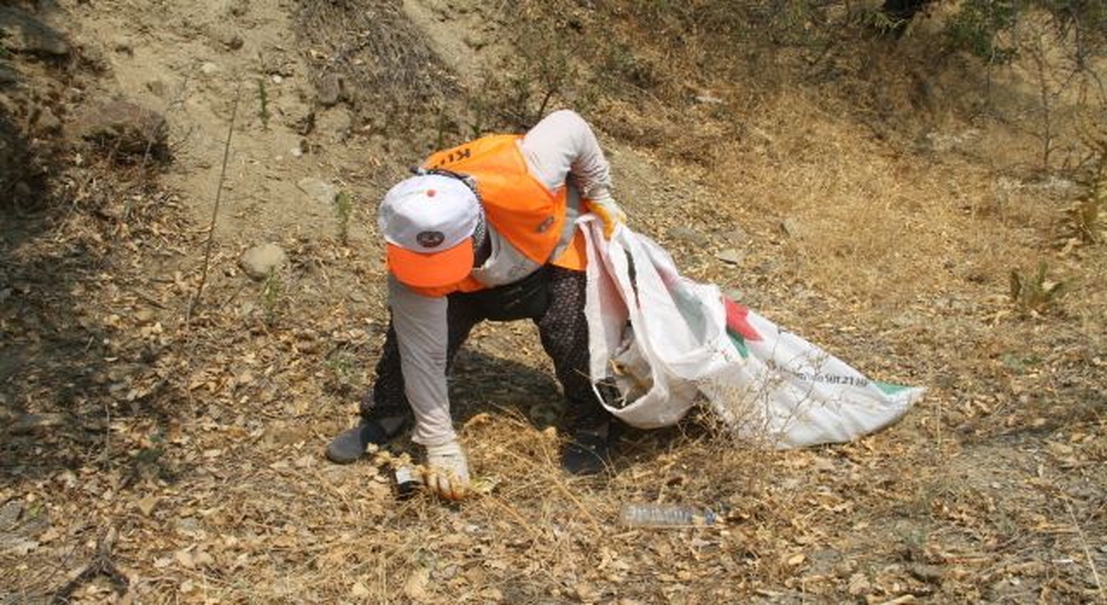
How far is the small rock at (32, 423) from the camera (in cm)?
288.3
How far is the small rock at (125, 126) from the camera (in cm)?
373.4
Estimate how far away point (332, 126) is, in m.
4.42
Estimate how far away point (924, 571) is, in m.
2.38
